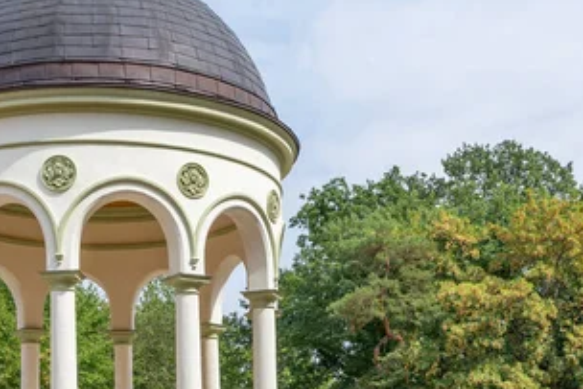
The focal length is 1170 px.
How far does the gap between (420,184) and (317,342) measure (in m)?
10.9

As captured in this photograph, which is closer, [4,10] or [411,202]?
[4,10]

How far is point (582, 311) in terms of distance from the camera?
30824mm

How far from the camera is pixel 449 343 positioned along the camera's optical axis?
29645mm

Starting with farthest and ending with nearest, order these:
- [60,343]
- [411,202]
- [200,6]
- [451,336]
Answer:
[411,202] > [451,336] > [200,6] > [60,343]

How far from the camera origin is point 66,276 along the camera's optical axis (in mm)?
17801

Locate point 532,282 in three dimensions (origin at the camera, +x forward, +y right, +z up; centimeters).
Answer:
(3140, 637, -235)

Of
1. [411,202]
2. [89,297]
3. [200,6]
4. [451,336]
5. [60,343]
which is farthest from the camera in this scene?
[89,297]

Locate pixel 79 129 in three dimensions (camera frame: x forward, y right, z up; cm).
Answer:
(1808, -330, 102)

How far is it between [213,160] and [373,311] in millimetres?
13396

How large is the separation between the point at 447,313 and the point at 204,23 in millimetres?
13036

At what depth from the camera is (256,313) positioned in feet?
66.0

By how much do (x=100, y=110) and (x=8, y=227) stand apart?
20.5 ft

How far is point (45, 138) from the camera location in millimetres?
18066

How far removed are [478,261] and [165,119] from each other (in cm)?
1700

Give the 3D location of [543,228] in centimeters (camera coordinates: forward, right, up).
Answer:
(3100, 658, -91)

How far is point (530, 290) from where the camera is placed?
97.7ft

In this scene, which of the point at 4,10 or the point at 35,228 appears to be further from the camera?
the point at 35,228

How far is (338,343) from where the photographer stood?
35.1m

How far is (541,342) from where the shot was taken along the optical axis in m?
29.8

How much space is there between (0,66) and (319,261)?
18.1 meters

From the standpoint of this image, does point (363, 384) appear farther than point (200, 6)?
Yes

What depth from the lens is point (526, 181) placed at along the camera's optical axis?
4695cm
